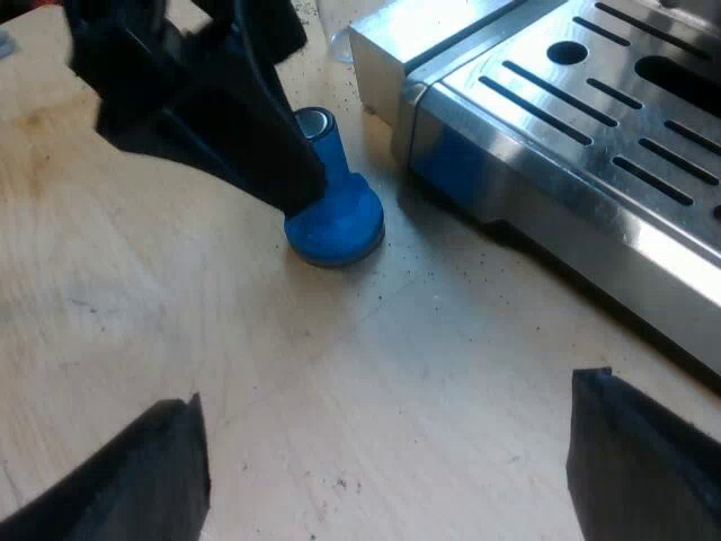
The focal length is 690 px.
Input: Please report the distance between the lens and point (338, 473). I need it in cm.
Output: Around 28 cm.
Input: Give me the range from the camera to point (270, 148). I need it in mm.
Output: It's roughly 231 mm from the lens.
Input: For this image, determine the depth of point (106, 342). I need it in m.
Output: 0.33 m from the camera.
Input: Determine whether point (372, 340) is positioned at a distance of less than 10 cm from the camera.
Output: No
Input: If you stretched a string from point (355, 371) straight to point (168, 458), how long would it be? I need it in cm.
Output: Close to 21 cm.
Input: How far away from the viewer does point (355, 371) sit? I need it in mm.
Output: 303 mm or so.
